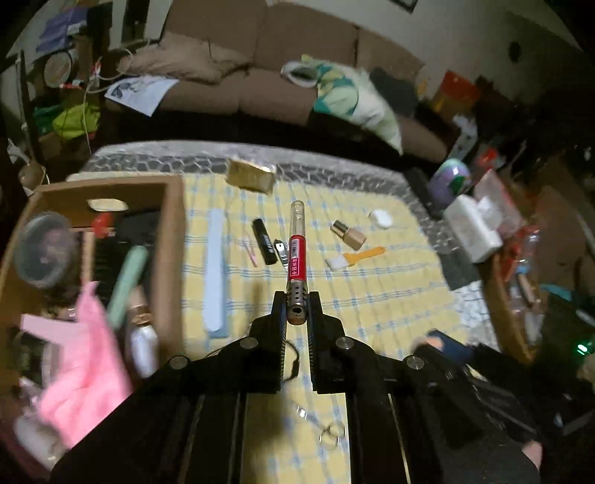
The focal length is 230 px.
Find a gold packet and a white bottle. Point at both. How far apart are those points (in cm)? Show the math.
Gold packet: pixel (251, 175), depth ≈ 34.9 cm
White bottle: pixel (143, 346), depth ≈ 15.4 cm
Gap across the image ≈ 20.6 cm
Depth gap = 34.9 − 15.4 = 19.5 cm
Distance = √(gap across the image² + depth gap²) = √(20.6² + 19.5²) = 28.4 cm
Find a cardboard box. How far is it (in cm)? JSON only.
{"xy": [169, 238], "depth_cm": 18.0}
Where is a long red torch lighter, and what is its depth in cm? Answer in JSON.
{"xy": [298, 257], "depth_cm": 13.9}
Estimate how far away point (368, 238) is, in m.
0.39
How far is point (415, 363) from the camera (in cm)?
6.5
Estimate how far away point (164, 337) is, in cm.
13.2
